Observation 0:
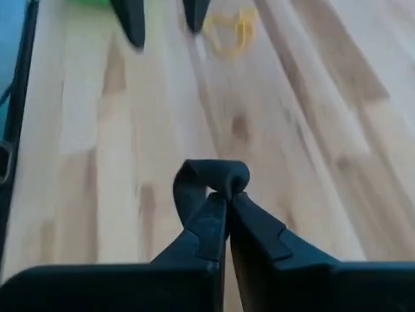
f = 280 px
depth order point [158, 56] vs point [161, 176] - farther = point [158, 56]
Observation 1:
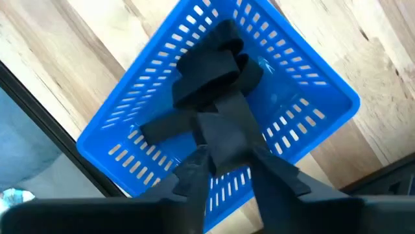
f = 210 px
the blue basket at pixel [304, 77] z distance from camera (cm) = 13.9
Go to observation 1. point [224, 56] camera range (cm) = 14.6
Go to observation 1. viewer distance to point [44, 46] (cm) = 18.9
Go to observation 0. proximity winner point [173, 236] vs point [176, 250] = point [176, 250]
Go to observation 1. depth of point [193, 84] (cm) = 14.9
